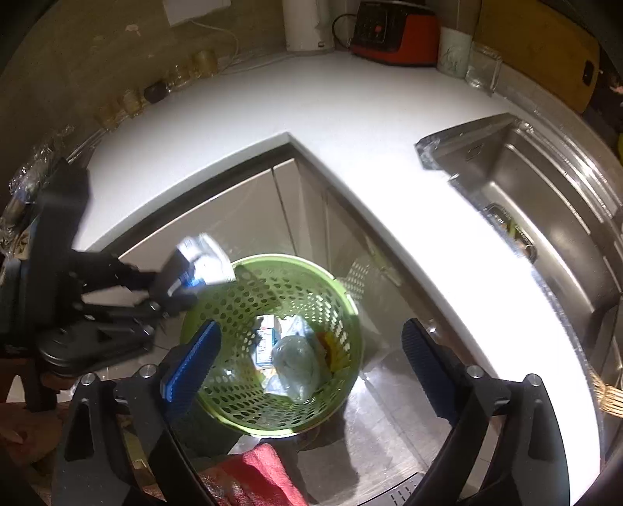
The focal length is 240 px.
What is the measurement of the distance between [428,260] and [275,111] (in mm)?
299

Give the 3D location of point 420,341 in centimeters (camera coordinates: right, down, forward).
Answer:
(4.8, 3.7, 9.2)

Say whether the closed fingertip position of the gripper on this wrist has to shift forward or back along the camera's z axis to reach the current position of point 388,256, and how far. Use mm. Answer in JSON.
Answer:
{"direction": "forward", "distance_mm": 93}

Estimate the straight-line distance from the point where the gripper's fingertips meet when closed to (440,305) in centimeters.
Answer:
10.3

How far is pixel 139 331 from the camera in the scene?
0.121m

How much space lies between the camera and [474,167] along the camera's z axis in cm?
35.5

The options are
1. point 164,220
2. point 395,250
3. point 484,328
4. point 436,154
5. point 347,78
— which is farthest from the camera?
point 347,78

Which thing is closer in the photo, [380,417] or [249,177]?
[249,177]

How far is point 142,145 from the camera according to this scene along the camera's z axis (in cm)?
33.7

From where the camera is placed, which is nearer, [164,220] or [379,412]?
[164,220]

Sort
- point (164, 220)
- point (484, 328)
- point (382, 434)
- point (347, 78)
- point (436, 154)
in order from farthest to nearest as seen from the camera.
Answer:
point (382, 434) → point (347, 78) → point (164, 220) → point (436, 154) → point (484, 328)

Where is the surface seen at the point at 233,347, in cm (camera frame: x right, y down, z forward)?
(-15.7, 19.0, 45.3)

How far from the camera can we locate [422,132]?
255mm

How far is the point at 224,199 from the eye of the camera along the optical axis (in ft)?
1.050

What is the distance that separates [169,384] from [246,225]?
336mm

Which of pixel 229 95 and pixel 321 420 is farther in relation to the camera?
pixel 229 95

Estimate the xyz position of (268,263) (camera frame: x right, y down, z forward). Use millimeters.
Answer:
(-63, 11, 360)

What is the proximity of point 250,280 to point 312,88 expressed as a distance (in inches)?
14.02

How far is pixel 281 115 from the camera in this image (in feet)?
0.984

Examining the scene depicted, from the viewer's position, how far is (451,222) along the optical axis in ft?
0.602

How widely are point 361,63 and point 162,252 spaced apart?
1.946 feet

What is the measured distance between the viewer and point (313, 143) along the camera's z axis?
0.253m

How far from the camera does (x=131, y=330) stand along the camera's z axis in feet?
0.382

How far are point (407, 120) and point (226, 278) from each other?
0.298 m

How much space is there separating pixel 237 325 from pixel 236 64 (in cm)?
76.8

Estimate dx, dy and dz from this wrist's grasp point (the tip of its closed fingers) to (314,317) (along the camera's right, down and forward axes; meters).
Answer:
(0.007, 0.092, 0.357)

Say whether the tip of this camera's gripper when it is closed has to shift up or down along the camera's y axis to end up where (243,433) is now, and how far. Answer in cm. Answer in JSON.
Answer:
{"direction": "down", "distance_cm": 19.7}
